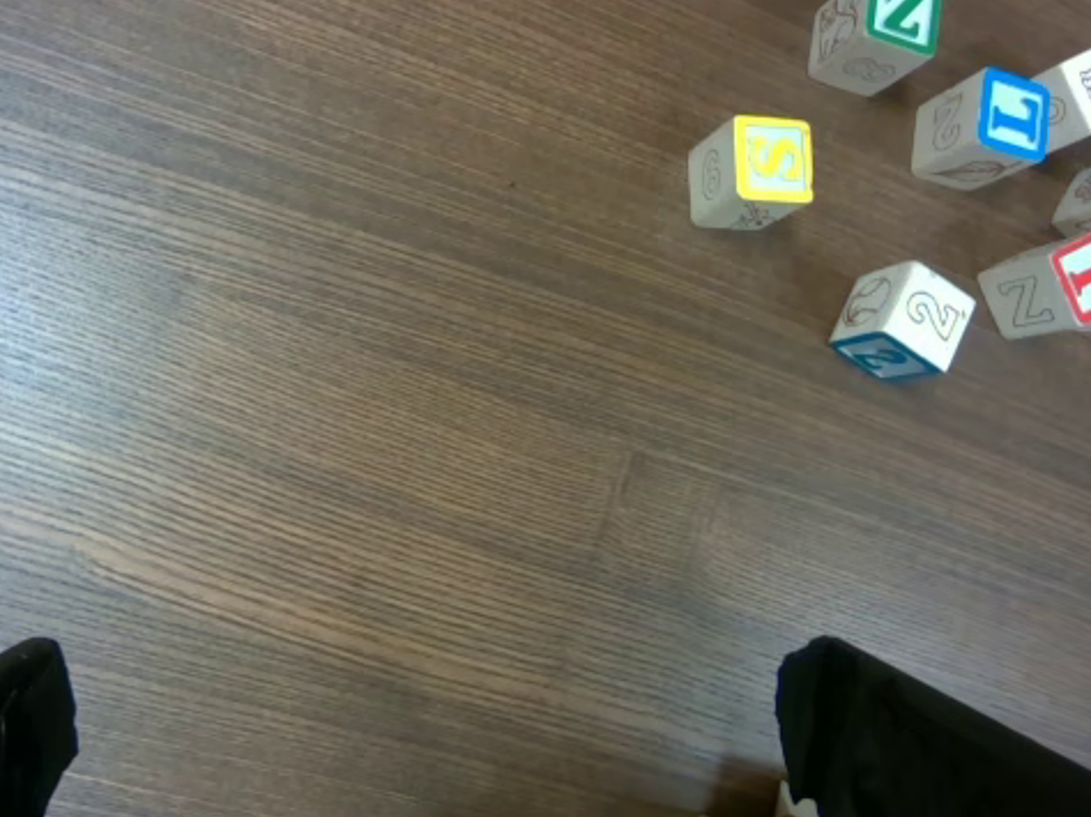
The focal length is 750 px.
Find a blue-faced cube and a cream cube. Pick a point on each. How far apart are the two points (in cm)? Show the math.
Blue-faced cube: pixel (981, 134), depth ≈ 27.2 cm
Cream cube: pixel (905, 316), depth ≈ 26.0 cm
Difference in the image plane ≈ 7.7 cm
Depth difference = 27.2 - 26.0 = 1.2 cm
Distance = √(difference in the image plane² + depth difference²) = √(7.7² + 1.2²) = 7.8 cm
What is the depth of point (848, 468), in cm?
28.5
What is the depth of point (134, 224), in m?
0.243
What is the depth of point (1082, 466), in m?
0.306
